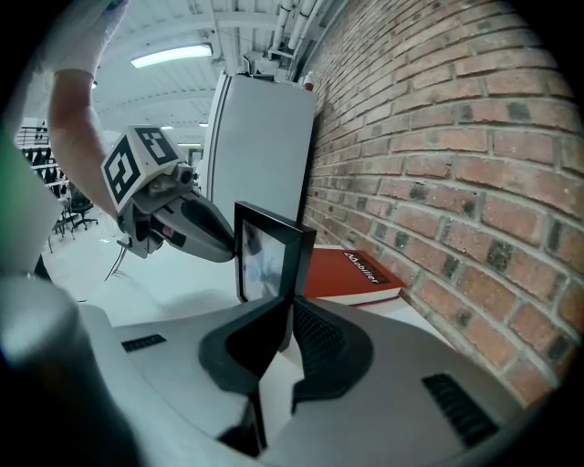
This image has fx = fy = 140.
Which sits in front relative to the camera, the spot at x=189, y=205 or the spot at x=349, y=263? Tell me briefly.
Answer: Should be the spot at x=189, y=205.
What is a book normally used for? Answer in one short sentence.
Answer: A book is normally used for reading.
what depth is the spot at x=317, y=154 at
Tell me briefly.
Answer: That's 75.5 centimetres.
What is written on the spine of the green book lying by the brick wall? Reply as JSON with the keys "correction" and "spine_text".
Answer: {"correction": "The book is red, not green.", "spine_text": "Mobilier"}
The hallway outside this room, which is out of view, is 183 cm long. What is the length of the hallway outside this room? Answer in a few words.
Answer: 183 cm
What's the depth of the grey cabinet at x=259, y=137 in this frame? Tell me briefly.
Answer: It's roughly 62.3 centimetres from the lens.
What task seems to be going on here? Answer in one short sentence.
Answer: Grippers seem to be handling a black-framed object on a white surface.
